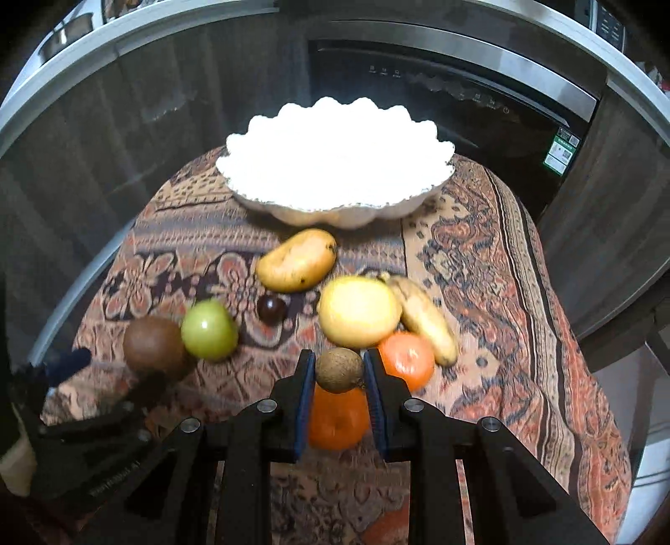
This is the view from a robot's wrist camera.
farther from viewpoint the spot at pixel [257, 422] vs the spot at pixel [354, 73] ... The spot at pixel [354, 73].
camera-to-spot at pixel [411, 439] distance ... 0.065m.
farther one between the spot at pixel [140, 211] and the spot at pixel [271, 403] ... The spot at pixel [140, 211].
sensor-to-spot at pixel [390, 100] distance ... 0.423m.
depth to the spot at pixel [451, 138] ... 0.413m.
